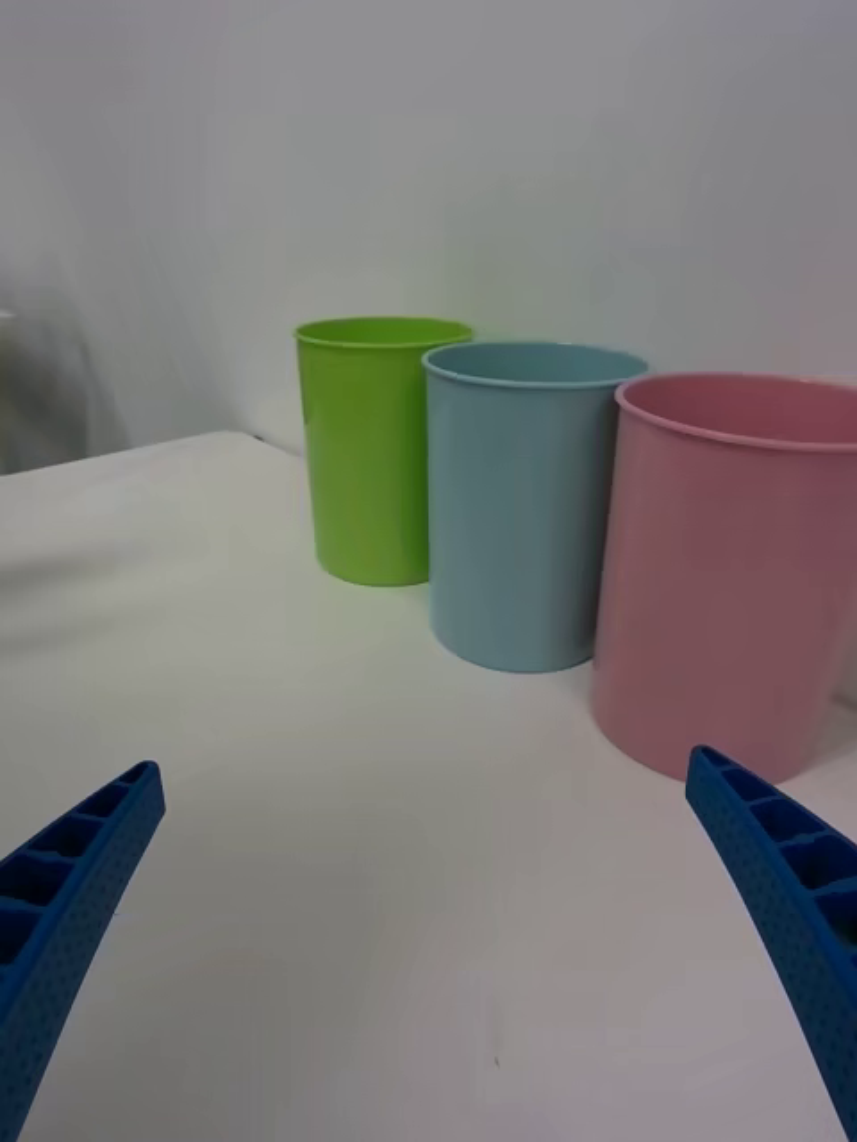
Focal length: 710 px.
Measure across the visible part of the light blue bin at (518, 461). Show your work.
Real size ≈ 26.6 cm
Opposite edges: (535, 343), (535, 671)
Size in pixels = 671 − 343 = 328 px
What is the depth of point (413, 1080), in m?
0.284
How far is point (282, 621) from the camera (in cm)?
60.6
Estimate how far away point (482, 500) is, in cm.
48.3
